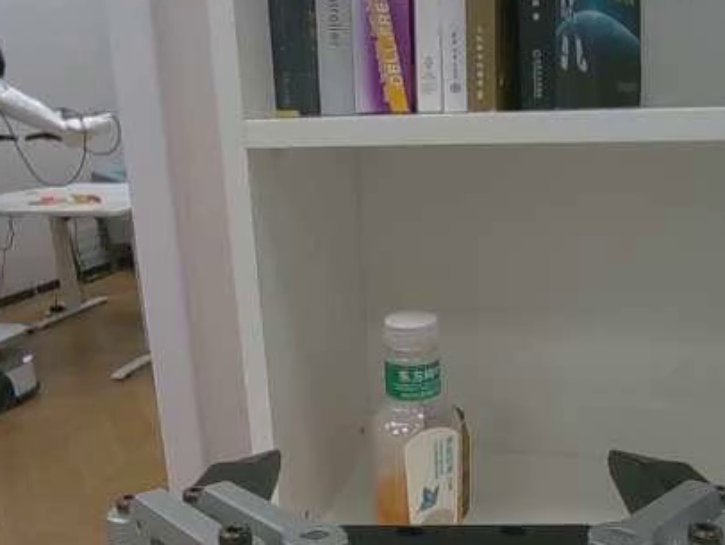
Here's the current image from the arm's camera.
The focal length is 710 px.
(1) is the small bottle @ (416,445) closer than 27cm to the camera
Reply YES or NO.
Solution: NO
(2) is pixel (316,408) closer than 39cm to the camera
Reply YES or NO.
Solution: NO
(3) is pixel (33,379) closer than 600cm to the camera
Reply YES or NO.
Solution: YES
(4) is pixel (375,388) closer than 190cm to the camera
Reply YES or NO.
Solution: YES
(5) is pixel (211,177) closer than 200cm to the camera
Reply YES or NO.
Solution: YES
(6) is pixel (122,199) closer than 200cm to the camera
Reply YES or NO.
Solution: NO
